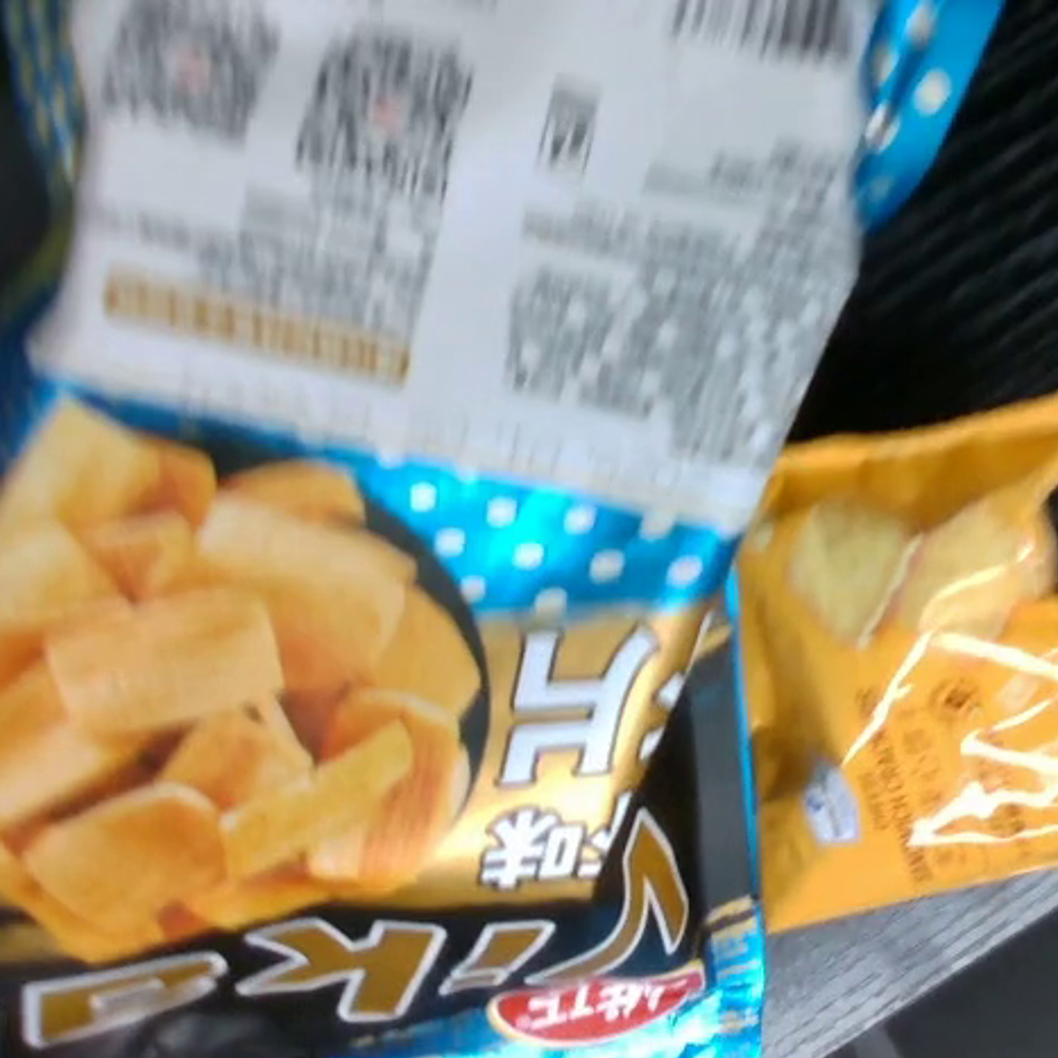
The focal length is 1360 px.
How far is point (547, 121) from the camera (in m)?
0.17
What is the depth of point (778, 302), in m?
0.17
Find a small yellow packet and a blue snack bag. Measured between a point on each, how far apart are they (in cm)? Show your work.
Small yellow packet: at (939, 737), depth ≈ 20.7 cm
Blue snack bag: at (404, 386), depth ≈ 16.8 cm
Offset across the image ≈ 8.6 cm
Depth offset = 20.7 - 16.8 = 3.9 cm
Total distance = sqrt(offset across the image^2 + depth offset^2) = sqrt(8.6^2 + 3.9^2) = 9.4 cm
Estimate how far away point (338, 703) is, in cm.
17.3
